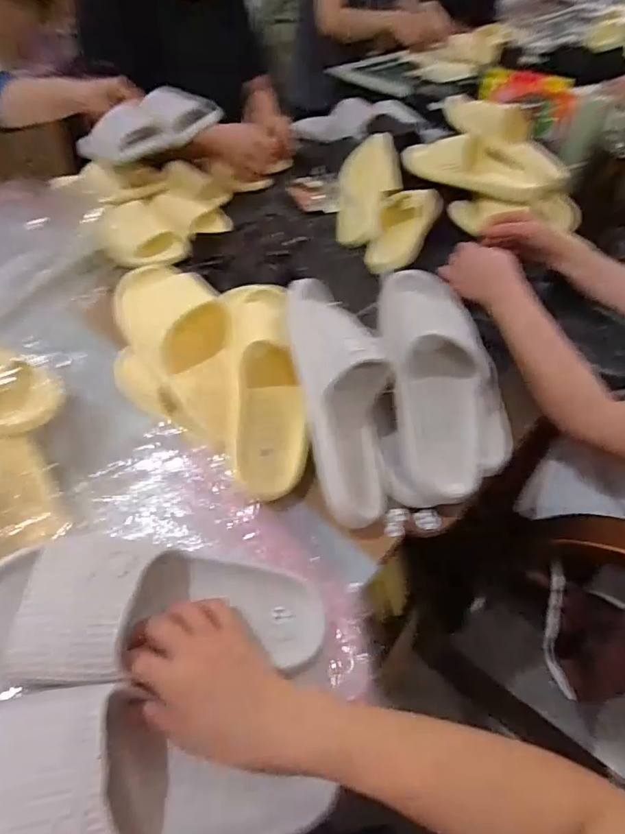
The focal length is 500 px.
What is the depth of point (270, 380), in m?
0.489
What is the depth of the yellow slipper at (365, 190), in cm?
93.8
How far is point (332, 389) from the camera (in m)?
0.481
